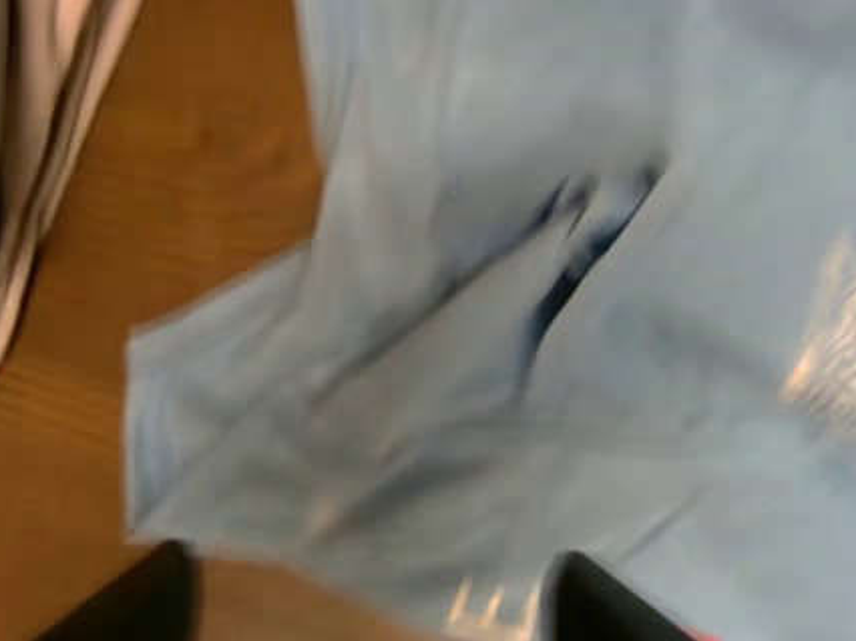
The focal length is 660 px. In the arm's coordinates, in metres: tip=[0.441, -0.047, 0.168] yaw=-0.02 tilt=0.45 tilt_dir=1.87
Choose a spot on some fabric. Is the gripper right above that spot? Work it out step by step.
Fabric: at (445, 406)
Going straight down, the gripper lands at: (437, 416)
Gap right in the image ≈ 0.003 m
Gap up in the image ≈ 0.004 m
Image right, in the arm's axes = (cos(yaw), sin(yaw)) = (cos(-0.02), sin(-0.02)) = (1.000, -0.020)
Image up, in the arm's axes = (-sin(yaw), cos(yaw)) = (0.020, 1.000)
Move = gap right * image right + gap up * image up = 0.003 * (1.000, -0.020) + 0.004 * (0.020, 1.000) = (0.003, 0.004) m
New position = tip + move = (0.441, -0.047) + (0.003, 0.004) = (0.444, -0.043) m
Length of the move = sqrt(0.003^2 + 0.004^2) = 0.005 m
Lined up (within 0.02 m)? 0.005 < 0.02, so yes
